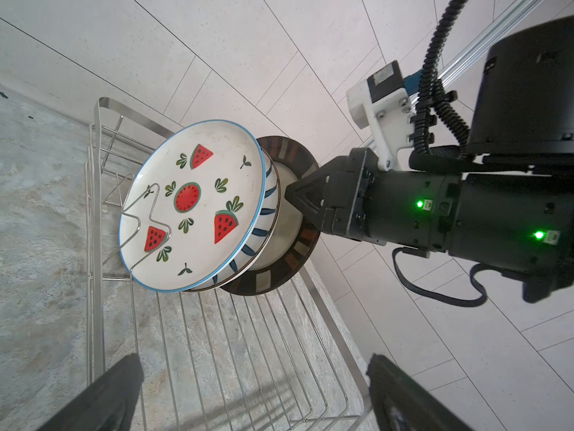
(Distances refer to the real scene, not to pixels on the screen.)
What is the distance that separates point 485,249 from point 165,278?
26.9 centimetres

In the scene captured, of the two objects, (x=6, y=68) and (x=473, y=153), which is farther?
(x=6, y=68)

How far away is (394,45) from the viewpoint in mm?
619

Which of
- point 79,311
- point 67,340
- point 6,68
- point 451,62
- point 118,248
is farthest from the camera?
point 451,62

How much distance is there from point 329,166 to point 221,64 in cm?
35.7

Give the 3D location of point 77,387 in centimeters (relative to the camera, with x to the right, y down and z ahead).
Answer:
(-18.1, 13.8, 17.6)

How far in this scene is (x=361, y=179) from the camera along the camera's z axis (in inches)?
7.84

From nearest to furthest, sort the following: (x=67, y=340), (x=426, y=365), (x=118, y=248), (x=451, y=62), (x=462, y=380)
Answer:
(x=67, y=340) → (x=118, y=248) → (x=462, y=380) → (x=426, y=365) → (x=451, y=62)

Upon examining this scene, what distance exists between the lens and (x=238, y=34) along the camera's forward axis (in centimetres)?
44.0

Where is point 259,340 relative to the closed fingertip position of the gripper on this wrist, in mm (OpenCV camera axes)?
(-33, 134, 289)

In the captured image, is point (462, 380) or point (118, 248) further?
point (462, 380)

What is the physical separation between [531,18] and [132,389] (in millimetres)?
1017

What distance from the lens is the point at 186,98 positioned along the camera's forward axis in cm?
46.8

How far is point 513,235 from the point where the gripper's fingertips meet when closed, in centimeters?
16.7

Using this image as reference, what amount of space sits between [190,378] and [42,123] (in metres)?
0.392

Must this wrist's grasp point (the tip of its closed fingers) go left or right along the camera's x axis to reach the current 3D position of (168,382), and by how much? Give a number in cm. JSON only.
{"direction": "left", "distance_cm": 11.5}

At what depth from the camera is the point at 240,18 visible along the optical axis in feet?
1.394

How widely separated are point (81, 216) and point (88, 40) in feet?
0.857

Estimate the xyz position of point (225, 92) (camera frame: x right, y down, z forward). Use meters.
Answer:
(-0.133, -0.237, 0.498)

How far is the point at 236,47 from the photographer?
0.453m

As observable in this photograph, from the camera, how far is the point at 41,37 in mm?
309

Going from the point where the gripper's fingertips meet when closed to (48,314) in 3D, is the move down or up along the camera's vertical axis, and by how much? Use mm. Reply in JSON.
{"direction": "down", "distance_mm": 29}

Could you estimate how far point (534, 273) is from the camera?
0.165 m

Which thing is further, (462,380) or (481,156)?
(462,380)

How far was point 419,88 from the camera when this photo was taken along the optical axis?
218 mm

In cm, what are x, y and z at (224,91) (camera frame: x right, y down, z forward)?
(-13.5, -23.8, 49.6)

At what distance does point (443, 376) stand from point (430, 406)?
0.712 metres
